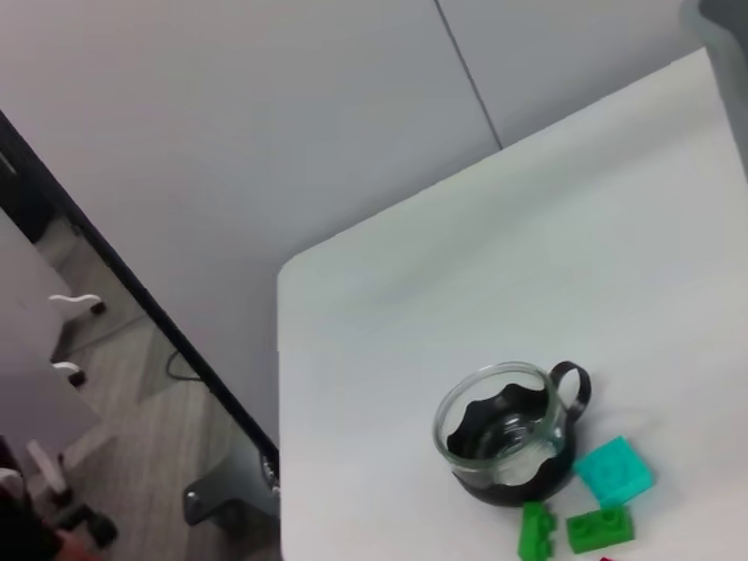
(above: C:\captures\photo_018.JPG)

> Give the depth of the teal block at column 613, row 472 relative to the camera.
About 42.0 centimetres.
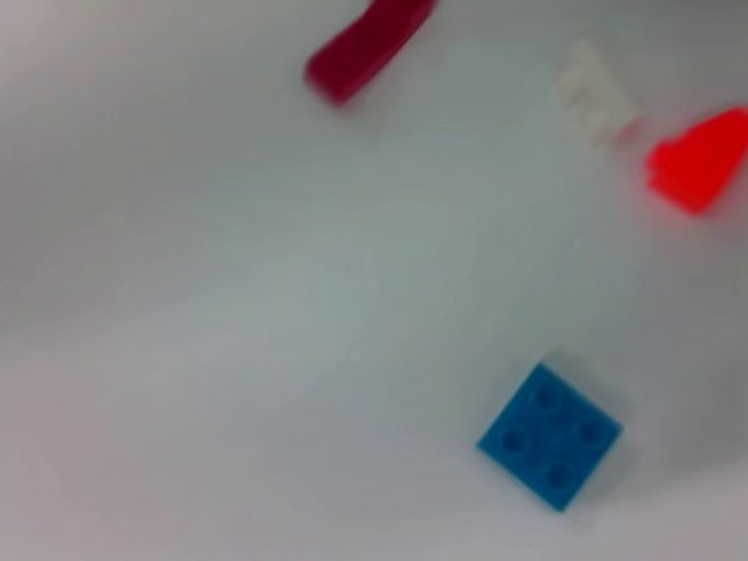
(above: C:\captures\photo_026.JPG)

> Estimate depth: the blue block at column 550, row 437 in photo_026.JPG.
About 23.4 centimetres.
